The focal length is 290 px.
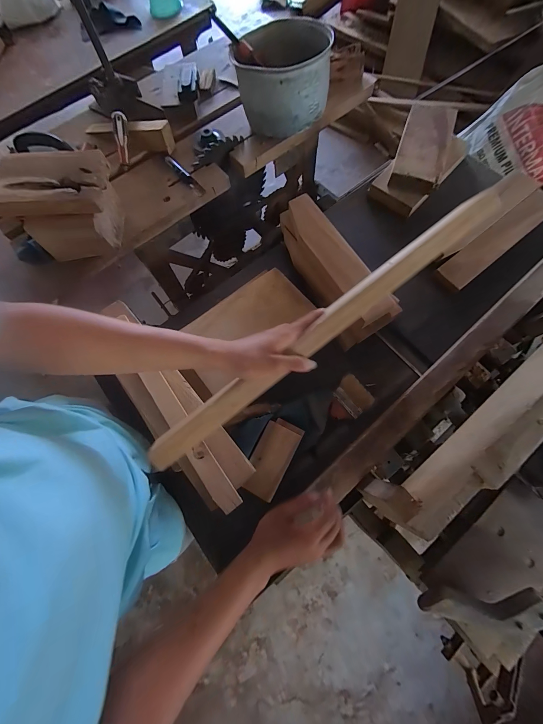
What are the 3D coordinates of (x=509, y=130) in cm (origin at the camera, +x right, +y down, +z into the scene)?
(115.4, -112.3, 139.7)

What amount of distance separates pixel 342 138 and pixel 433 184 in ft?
5.914

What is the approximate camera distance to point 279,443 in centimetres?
54.3

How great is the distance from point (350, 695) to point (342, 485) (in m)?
1.184

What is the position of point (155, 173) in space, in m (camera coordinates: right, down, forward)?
(-0.299, -0.486, 0.744)

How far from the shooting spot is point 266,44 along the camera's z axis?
27.05 inches

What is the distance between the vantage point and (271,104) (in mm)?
653

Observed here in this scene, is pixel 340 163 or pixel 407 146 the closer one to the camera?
pixel 407 146

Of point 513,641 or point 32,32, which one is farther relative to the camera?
point 32,32

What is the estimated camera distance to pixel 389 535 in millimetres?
702

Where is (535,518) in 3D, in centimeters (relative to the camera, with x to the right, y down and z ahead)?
(53.1, 31.5, 58.0)

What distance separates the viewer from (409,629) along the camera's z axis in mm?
1138

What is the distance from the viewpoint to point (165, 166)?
2.434 feet

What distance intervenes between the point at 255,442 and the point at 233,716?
4.158ft

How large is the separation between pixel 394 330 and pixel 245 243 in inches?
20.36

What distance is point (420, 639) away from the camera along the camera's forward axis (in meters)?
1.134

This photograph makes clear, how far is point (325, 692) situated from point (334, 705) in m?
0.048

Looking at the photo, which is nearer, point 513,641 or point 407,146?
point 513,641

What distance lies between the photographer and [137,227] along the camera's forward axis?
2.252 feet

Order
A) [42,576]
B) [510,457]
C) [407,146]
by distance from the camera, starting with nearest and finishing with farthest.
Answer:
1. [42,576]
2. [510,457]
3. [407,146]

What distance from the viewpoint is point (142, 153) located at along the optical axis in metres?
0.763

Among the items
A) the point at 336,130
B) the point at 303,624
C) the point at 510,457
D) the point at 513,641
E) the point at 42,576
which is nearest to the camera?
the point at 42,576

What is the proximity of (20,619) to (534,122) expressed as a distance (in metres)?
2.188
